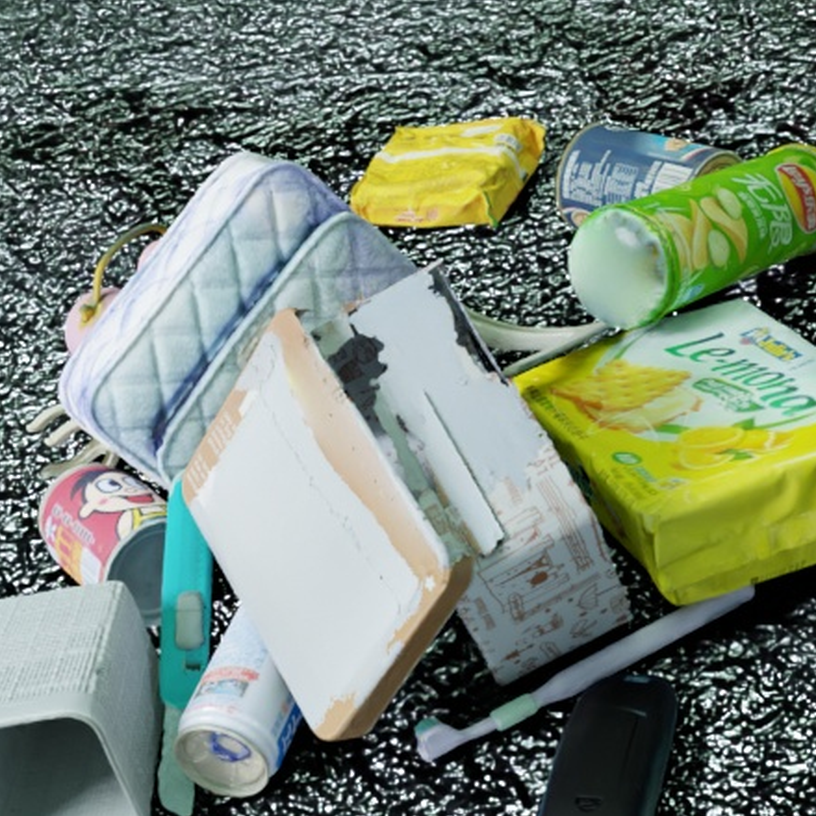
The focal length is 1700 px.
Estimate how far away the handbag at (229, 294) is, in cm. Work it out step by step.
Endpoints: (77, 423), (340, 197)
Real size ≈ 19.6 cm
Size in pixels = √((340 - 77)² + (423 - 197)²) = 347 px
Depth = focal length · real size / size in pixels = 1700 · 19.6 / 347 = 96.0 cm
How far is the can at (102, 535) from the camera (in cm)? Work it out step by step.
Endpoints: (149, 485), (149, 627)
Real size ≈ 8.0 cm
Size in pixels = 627 - 485 = 142 px
Depth = focal length · real size / size in pixels = 1700 · 8.0 / 142 = 95.8 cm
